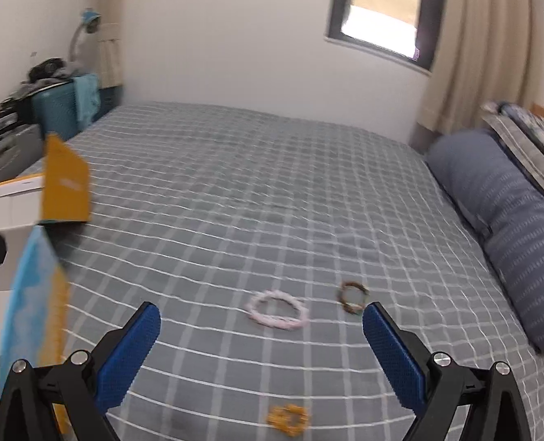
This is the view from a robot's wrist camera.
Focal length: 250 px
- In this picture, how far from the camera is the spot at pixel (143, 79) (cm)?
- 99.4 cm
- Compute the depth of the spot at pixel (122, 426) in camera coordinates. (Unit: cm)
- 15.9 cm
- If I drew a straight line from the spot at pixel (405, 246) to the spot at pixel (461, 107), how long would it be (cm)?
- 78.6 cm
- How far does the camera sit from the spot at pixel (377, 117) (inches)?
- 39.5 in
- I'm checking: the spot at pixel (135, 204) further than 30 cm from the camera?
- Yes
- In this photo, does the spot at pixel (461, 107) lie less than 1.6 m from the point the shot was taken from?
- Yes
